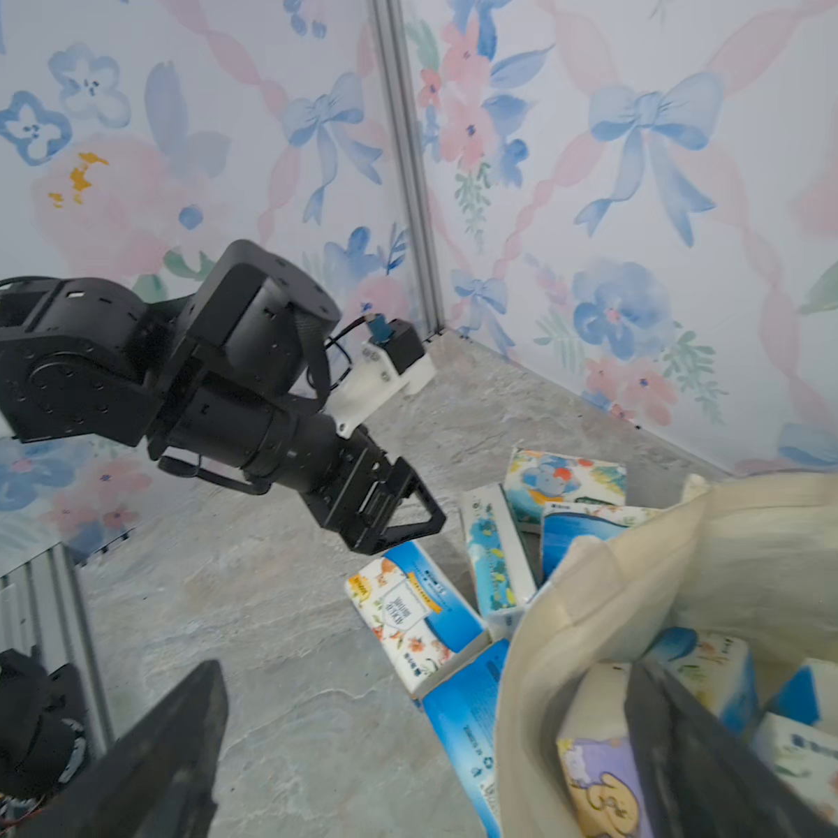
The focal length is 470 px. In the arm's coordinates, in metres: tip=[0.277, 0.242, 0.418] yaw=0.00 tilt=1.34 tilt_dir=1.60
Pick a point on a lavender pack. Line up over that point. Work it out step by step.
Lavender pack: pixel (600, 791)
Going straight down, the gripper lands: below the image
Offset right in the image ~ 0.057 m
Offset up in the image ~ 0.029 m
Image right, in the arm's axes = (cos(yaw), sin(yaw)) = (cos(0.00), sin(0.00)) = (1.000, 0.000)
Image up, in the arm's axes = (-sin(yaw), cos(yaw)) = (0.000, 1.000)
Move = offset right * image right + offset up * image up = 0.057 * (1.000, 0.000) + 0.029 * (0.000, 1.000) = (0.057, 0.029) m
Target = tip + move = (0.277, 0.242) + (0.057, 0.029) = (0.334, 0.271) m
Length of the move = sqrt(0.057**2 + 0.029**2) = 0.064 m
Lined up before moving (within 0.02 m)? 0.064 >= 0.02, so no
